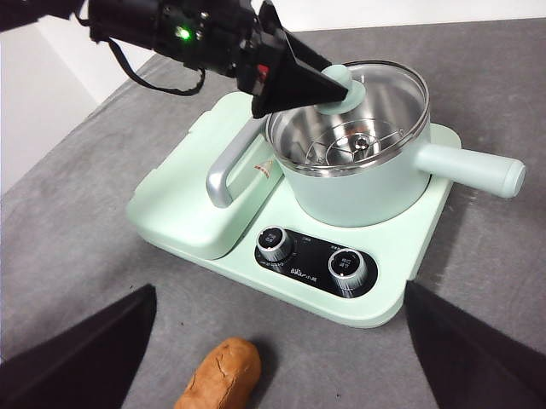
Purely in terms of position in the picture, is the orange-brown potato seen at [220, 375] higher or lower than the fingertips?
lower
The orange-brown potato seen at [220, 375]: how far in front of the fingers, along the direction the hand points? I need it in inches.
6.5 inches
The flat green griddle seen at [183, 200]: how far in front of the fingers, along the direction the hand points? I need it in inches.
12.6 inches
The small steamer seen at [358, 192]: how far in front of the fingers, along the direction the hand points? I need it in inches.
8.8 inches
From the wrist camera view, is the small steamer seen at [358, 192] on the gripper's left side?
no
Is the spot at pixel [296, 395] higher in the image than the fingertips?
no
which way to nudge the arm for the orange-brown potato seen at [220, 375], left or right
left
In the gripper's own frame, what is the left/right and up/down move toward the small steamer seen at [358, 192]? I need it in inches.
right by 2.8 inches, then down by 1.8 inches
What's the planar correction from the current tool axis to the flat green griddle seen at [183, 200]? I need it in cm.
left by 11.4 centimeters, then down by 9.0 centimeters
